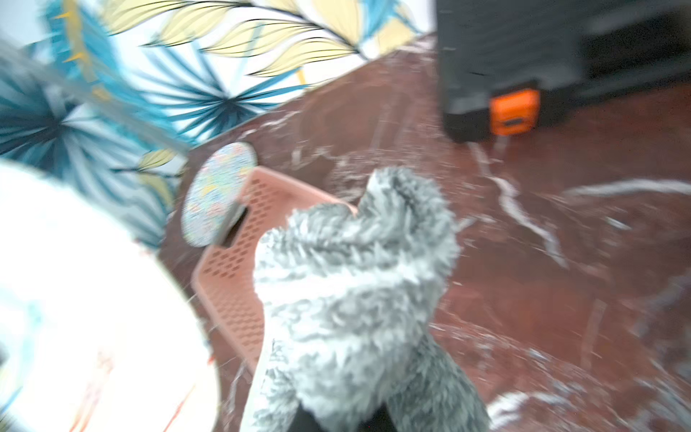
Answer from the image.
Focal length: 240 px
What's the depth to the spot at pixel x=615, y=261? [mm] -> about 164 mm
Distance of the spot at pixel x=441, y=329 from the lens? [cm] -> about 18.7 cm
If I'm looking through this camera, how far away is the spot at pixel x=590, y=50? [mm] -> about 171 mm
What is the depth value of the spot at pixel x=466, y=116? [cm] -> about 18.4 cm
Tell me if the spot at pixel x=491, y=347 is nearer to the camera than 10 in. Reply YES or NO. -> YES
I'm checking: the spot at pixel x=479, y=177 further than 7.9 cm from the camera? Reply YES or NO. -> YES
